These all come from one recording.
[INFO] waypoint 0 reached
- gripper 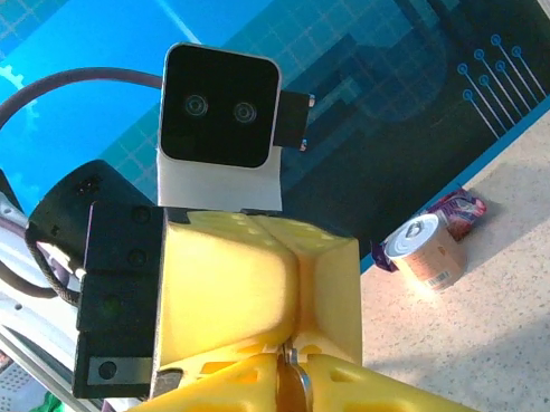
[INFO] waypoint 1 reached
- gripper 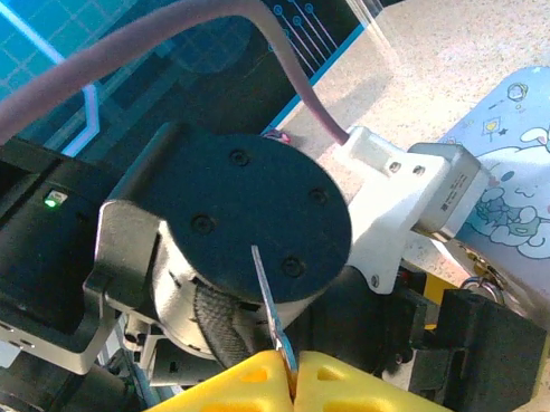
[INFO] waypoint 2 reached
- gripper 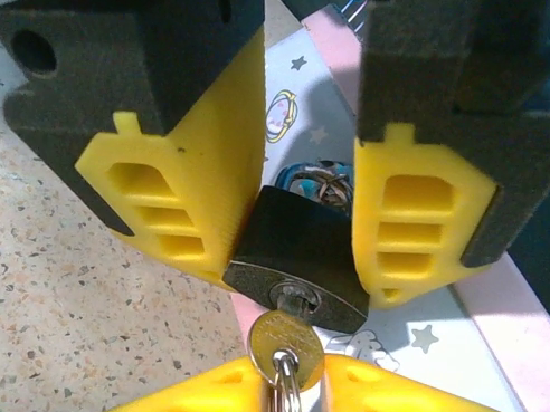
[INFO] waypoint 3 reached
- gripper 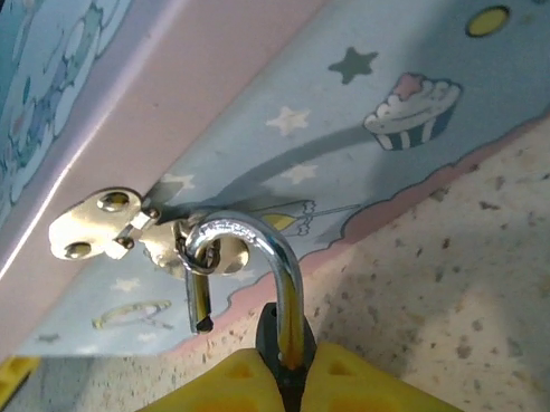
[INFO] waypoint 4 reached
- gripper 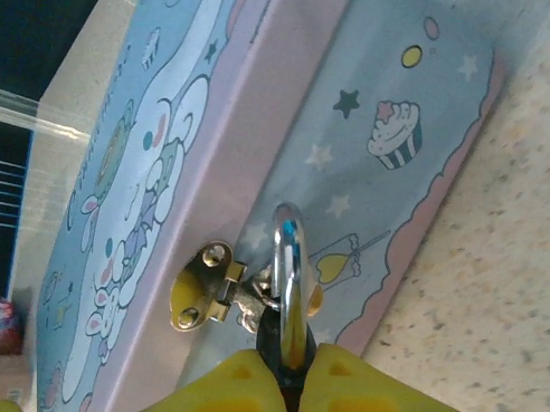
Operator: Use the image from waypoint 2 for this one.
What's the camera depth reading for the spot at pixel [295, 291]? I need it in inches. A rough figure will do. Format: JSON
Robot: {"answer_in": 4}
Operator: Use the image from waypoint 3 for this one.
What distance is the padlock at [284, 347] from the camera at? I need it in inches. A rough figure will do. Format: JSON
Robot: {"answer_in": 3}
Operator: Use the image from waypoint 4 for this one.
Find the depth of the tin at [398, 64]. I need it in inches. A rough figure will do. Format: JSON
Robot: {"answer_in": 4}
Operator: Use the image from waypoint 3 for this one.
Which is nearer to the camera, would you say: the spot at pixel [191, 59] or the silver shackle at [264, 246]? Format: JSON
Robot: {"answer": "spot at pixel [191, 59]"}
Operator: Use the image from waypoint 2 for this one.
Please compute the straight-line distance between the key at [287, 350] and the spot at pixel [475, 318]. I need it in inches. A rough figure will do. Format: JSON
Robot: {"answer_in": 2}
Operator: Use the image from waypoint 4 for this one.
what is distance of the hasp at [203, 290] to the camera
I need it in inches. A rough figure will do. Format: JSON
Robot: {"answer_in": 4}
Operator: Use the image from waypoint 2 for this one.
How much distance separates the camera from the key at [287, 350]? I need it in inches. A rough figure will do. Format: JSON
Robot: {"answer_in": 3}
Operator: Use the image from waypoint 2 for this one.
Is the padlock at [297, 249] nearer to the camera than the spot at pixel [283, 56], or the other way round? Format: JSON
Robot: {"answer": "padlock at [297, 249]"}
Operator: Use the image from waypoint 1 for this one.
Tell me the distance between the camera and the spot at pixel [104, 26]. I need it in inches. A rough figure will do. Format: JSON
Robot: {"answer_in": 28}
